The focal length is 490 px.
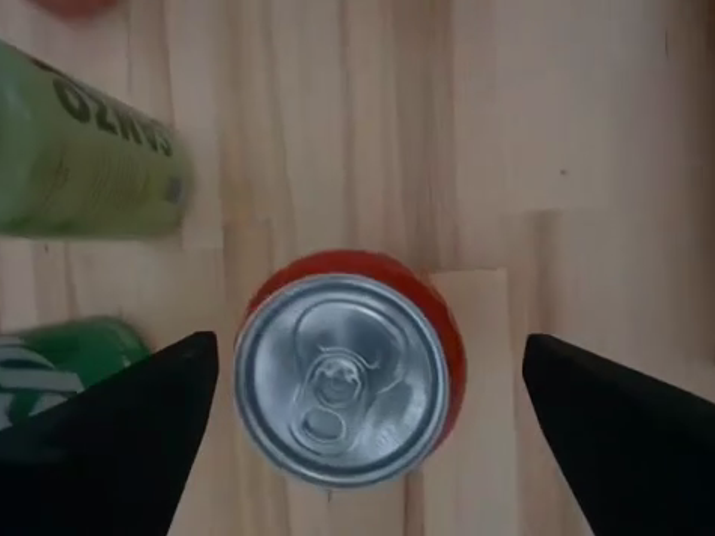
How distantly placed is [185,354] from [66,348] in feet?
0.452

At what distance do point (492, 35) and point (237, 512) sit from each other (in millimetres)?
265

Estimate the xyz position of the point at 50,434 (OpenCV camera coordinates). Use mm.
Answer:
(-39, 21, 59)

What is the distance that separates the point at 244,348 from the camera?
0.391ft

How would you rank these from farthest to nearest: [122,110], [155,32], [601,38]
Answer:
[155,32]
[601,38]
[122,110]

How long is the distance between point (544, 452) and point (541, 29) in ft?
0.636

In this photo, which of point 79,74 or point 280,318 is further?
point 79,74

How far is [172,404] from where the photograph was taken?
80 millimetres

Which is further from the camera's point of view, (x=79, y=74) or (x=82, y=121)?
(x=79, y=74)

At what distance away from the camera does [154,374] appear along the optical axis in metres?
0.079

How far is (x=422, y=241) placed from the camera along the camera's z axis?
0.764 feet

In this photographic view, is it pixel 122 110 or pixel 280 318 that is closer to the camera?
pixel 280 318

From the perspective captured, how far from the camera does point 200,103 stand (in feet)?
0.797

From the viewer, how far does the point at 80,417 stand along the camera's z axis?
6.4 centimetres

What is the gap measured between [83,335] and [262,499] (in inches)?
4.74

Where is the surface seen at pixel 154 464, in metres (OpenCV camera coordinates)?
(-0.032, 0.031, 0.074)

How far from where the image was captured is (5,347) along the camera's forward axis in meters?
0.170

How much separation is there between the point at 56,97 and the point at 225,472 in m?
0.190

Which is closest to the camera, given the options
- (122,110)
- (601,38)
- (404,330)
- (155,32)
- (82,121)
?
(404,330)

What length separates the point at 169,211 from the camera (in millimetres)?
229

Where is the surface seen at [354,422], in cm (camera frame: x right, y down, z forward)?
(-0.1, 3.6, 11.4)

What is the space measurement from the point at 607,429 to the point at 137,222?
19.5 centimetres

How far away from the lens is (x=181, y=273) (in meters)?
0.247
